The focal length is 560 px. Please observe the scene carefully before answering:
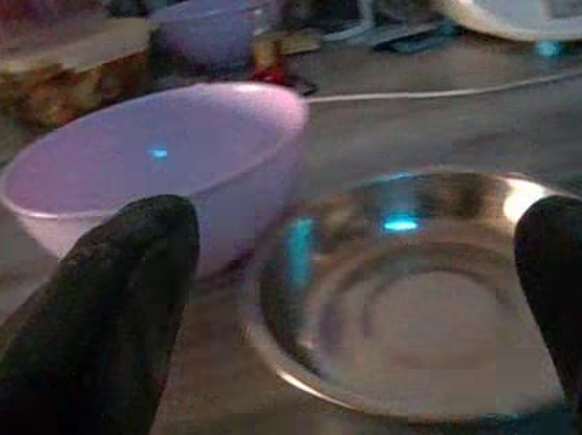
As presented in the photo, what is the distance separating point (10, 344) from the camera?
2.46 inches

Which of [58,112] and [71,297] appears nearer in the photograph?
[71,297]

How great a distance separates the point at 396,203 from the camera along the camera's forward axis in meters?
0.25

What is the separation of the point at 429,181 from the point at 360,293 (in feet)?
0.20

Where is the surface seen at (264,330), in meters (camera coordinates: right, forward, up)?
(-0.009, 0.190, -0.038)

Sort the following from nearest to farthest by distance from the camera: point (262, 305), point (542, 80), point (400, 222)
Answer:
point (262, 305)
point (400, 222)
point (542, 80)

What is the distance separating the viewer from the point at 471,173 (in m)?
0.24

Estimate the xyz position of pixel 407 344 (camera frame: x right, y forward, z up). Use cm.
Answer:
(4.2, 20.3, -4.6)

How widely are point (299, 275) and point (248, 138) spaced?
0.317 ft

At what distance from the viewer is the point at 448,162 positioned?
1.031ft

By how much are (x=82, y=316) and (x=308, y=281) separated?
0.549 ft

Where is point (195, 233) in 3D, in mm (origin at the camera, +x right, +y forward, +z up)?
(-18, 104, -3)

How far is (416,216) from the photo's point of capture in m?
0.25

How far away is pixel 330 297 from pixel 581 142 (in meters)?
0.18

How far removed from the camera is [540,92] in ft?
1.23

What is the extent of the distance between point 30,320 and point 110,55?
45.8cm

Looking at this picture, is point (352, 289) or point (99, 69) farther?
point (99, 69)

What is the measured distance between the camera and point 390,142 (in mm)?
350

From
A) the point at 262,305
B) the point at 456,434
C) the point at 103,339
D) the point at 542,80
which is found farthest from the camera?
the point at 542,80

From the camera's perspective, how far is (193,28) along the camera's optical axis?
533 millimetres

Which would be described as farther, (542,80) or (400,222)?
(542,80)

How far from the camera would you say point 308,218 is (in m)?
0.24
